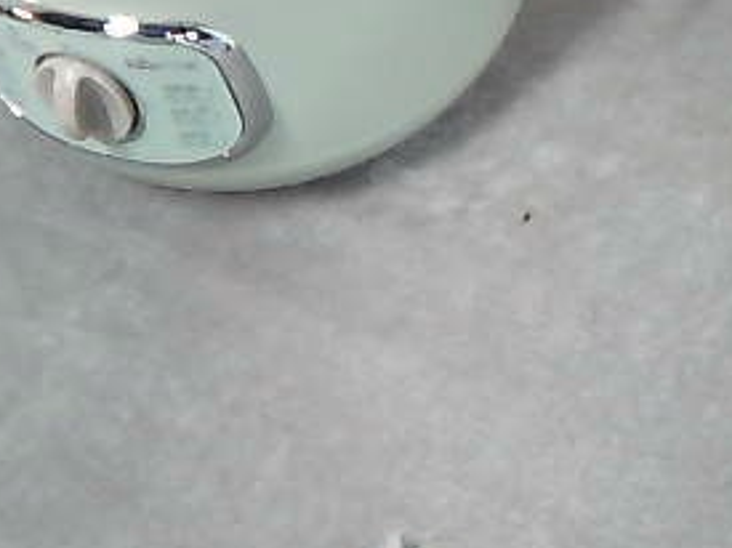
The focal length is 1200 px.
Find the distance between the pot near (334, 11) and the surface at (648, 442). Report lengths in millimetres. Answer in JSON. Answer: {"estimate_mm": 190}
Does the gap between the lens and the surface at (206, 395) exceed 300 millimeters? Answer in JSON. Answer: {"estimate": true}
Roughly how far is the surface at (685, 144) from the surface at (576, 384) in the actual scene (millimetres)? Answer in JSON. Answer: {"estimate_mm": 120}
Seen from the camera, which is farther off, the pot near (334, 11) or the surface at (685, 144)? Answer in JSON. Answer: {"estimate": "surface at (685, 144)"}
